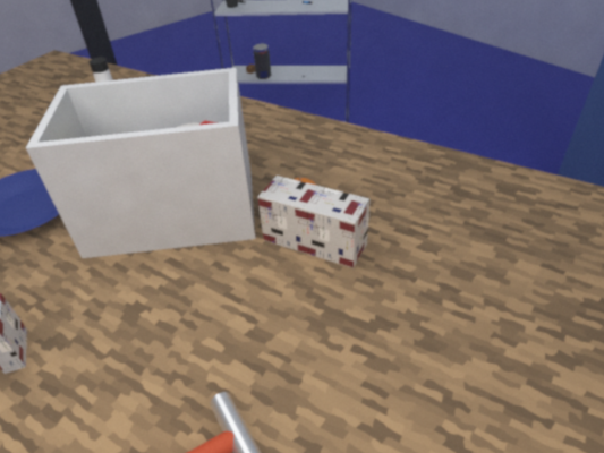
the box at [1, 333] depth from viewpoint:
607 mm
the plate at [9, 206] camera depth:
928 mm
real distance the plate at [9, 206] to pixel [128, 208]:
344 mm
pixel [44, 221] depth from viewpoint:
863 mm
